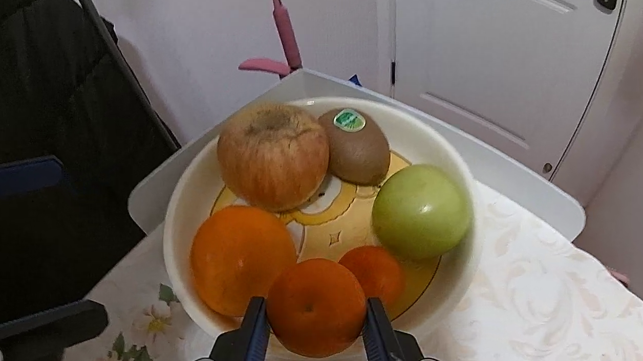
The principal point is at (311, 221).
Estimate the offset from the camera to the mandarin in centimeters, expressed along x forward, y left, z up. [10.4, -0.1, -2.7]
